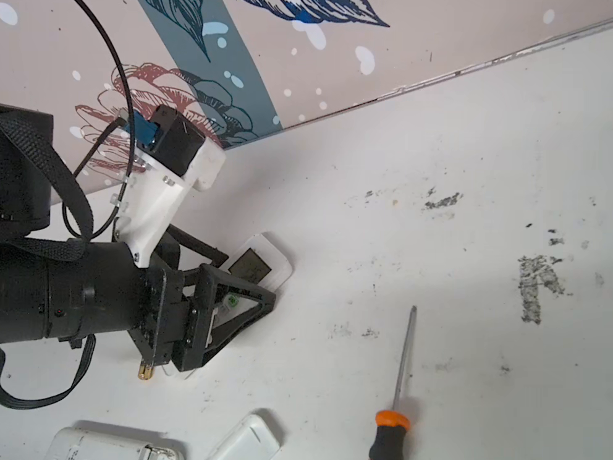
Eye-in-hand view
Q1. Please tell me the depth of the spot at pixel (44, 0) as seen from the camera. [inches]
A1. 17.7

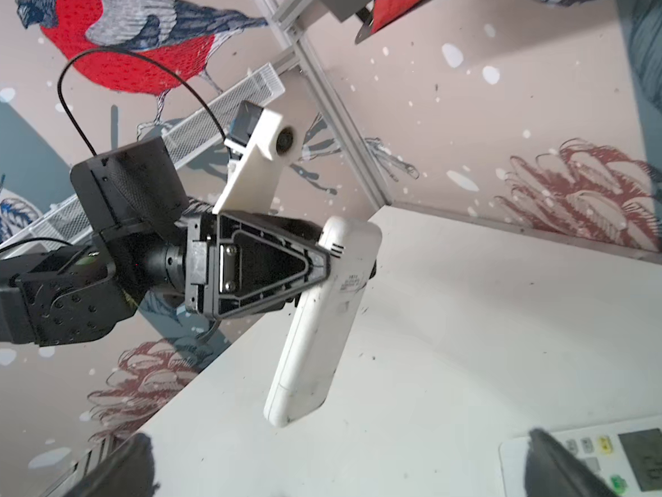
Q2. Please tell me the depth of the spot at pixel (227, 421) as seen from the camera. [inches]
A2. 23.1

